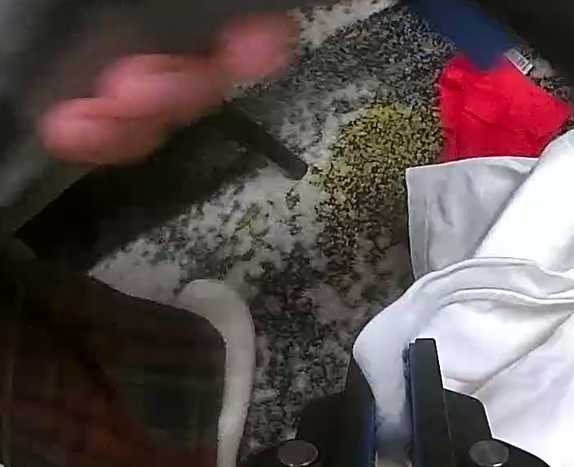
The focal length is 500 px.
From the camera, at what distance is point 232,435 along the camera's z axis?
1.381 feet

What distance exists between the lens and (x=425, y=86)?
446 mm

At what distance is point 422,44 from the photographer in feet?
1.524

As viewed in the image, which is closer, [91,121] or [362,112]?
[91,121]

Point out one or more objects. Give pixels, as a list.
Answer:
- white garment [554, 311]

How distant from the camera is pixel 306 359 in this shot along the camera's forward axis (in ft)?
1.377

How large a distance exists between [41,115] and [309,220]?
1.260ft

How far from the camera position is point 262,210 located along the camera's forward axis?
19.53 inches

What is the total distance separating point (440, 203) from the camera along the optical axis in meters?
0.349

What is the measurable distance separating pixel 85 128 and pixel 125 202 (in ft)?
1.803

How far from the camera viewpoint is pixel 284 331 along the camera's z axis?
0.439 meters

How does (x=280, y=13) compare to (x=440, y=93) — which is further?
(x=440, y=93)

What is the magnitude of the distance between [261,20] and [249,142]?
369mm

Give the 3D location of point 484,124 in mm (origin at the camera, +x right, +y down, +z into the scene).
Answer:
(159, -89, 381)

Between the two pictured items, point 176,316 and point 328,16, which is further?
point 328,16

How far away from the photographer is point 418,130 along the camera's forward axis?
1.420ft

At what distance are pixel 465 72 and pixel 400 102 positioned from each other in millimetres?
71

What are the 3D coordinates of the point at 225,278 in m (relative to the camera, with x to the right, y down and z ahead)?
(-0.061, 0.044, 0.492)
